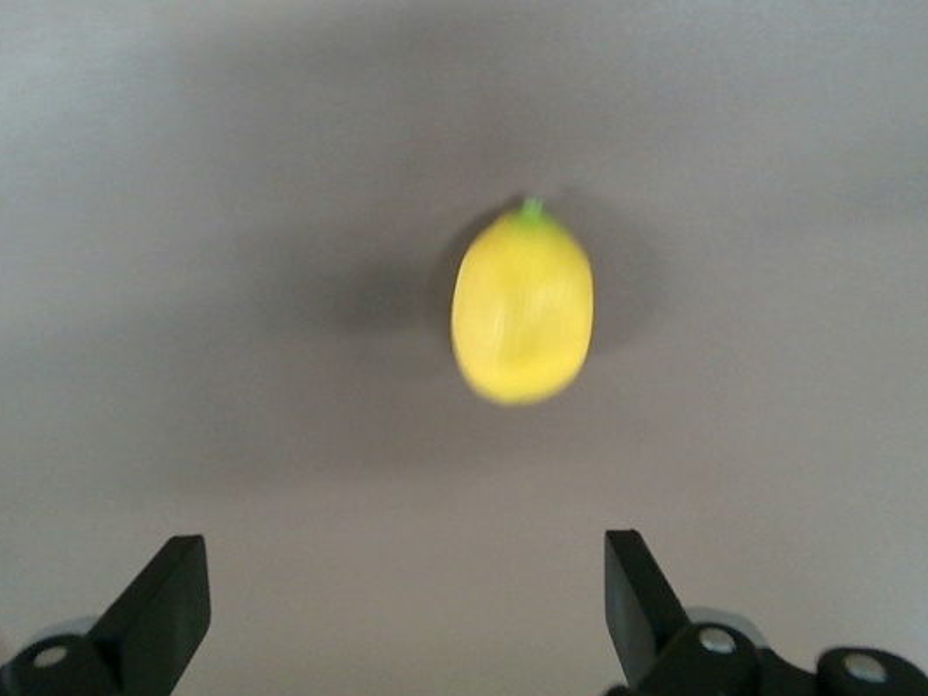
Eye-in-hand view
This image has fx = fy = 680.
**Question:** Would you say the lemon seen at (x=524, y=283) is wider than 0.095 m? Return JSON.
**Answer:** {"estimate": false}

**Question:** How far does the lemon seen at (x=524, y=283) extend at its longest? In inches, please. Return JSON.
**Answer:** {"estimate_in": 3.4}

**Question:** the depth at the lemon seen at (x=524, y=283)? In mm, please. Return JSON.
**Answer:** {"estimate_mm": 274}

